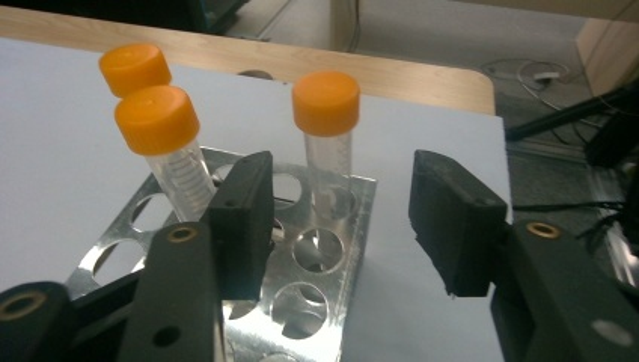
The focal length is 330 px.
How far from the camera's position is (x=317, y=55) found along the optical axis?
0.386 metres

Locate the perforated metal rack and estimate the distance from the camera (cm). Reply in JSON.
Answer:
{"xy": [332, 249], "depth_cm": 12.2}

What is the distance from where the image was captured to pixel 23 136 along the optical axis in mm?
275

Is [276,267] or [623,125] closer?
[276,267]

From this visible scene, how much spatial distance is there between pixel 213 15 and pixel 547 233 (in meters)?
1.820

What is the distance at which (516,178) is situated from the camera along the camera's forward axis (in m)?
1.143

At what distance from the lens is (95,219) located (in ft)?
0.729

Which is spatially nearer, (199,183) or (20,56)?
(199,183)

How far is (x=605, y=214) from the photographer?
103.6cm

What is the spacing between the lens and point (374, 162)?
0.250 metres

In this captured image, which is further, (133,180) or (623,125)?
(623,125)

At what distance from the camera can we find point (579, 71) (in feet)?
4.945

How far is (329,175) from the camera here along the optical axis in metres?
0.116

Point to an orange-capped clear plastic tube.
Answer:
(327, 125)

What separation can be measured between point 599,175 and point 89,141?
1435 millimetres

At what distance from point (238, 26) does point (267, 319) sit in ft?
6.571

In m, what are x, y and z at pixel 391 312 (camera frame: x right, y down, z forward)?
(0.040, 0.072, 0.180)

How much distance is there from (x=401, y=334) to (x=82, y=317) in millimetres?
153

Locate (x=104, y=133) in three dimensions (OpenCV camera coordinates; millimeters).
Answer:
(-182, -41, 276)
